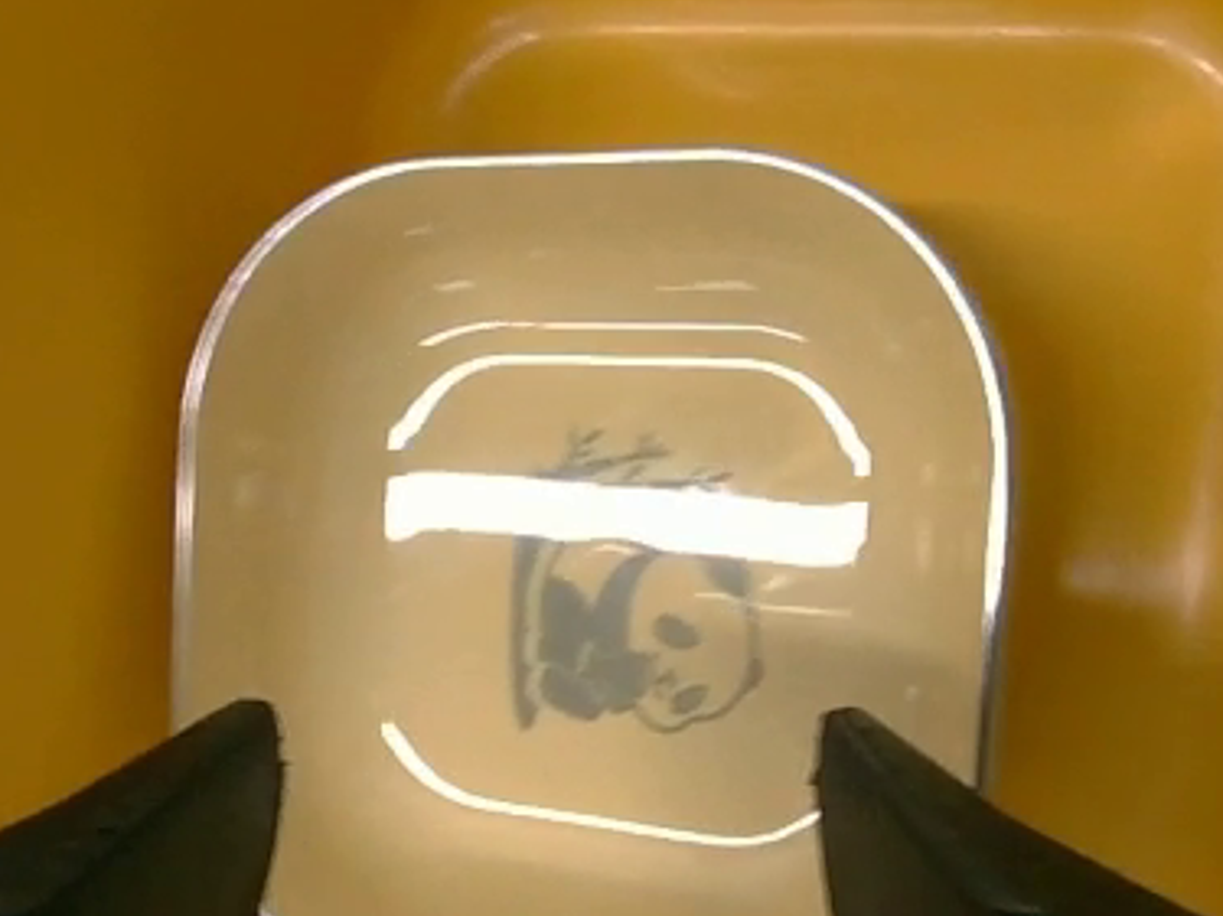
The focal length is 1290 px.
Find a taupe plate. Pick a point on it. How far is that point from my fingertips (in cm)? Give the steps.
Where the fingertips would meet: at (542, 735), depth ≈ 14.9 cm
Taupe plate: at (598, 464), depth ≈ 23.4 cm
Ahead = object depth - fingertip depth = 23.4 - 14.9 = 8.5 cm
Right of the fingertips ≈ 0.7 cm
Down from the fingertips ≈ -3.8 cm
Distance = √(ahead² + right² + down²) = √(8.5² + 0.7² + (-3.8)²) = 9.3 cm
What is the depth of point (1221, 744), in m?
0.216
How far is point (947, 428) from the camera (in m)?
0.196
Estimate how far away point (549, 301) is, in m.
0.229
